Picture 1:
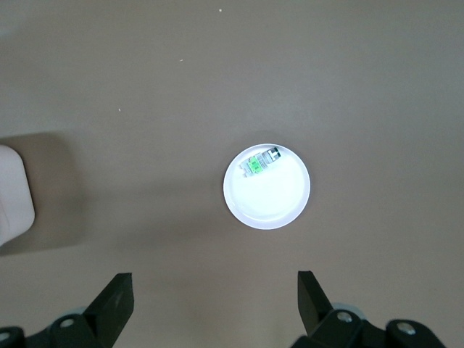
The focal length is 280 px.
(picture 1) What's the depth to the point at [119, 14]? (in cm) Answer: 57.2
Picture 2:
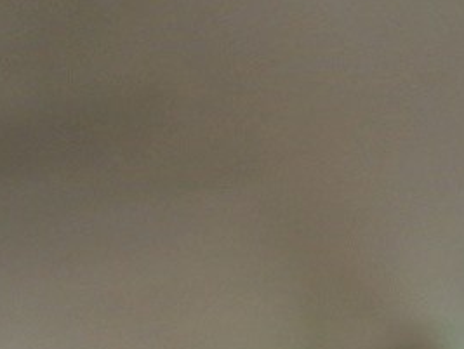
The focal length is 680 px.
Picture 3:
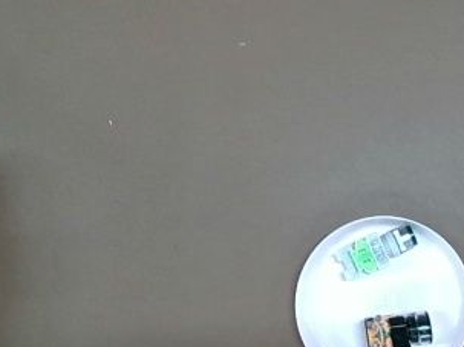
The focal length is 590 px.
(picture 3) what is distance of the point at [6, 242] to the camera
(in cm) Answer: 68.3
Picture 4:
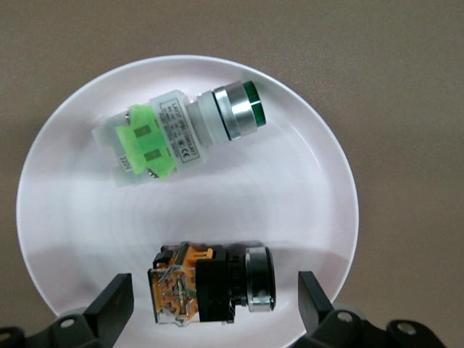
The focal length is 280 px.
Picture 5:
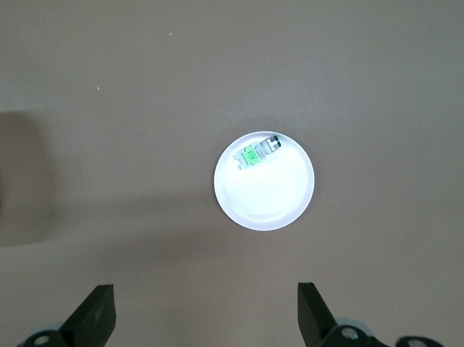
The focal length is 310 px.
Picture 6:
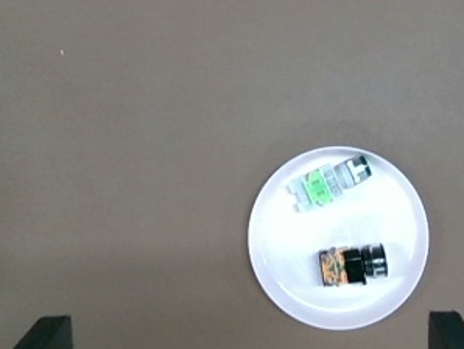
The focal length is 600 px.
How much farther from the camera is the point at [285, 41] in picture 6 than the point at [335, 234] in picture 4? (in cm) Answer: 47.4
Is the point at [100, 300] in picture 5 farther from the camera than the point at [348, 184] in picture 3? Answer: no
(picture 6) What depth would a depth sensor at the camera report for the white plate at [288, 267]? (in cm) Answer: 64.0
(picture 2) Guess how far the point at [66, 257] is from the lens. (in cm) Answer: 56.0
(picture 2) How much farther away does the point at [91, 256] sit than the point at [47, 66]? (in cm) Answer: 8.6
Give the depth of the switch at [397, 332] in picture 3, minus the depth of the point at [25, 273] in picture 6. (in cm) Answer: -9.4
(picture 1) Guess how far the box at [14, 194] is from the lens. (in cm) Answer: 55.2
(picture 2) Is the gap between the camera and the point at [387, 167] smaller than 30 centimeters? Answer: no
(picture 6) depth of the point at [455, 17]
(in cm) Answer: 62.0
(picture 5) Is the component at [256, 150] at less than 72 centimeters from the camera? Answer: yes
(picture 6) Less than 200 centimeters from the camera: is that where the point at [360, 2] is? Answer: yes
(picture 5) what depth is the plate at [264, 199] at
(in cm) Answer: 59.3
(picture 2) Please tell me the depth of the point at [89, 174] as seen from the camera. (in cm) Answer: 52.0
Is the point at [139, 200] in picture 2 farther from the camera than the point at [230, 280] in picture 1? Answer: no
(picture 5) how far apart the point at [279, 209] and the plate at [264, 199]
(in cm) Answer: 3.4
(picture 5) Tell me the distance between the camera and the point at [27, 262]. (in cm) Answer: 60.4
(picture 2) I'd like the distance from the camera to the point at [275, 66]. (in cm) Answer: 48.6
